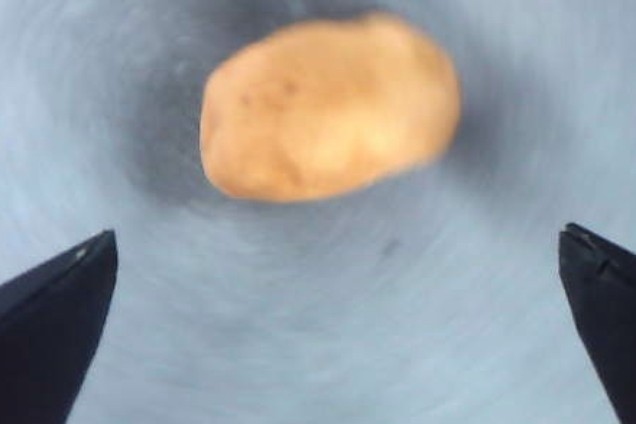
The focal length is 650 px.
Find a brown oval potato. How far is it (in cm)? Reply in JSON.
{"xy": [327, 107], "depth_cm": 21.3}
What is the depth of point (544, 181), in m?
0.251
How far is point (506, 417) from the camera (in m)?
0.238
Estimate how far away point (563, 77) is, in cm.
25.8
